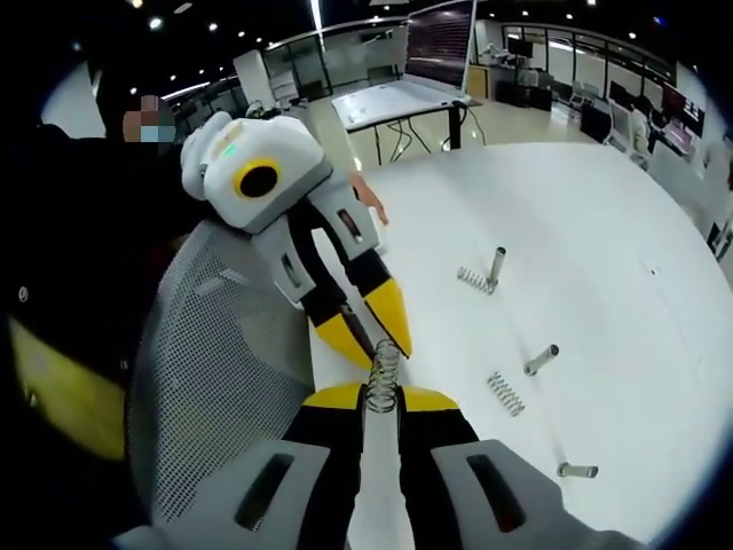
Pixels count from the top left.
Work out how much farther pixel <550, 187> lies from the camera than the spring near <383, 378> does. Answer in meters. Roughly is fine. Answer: 0.26
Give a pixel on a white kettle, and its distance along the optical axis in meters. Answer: No white kettle in this image
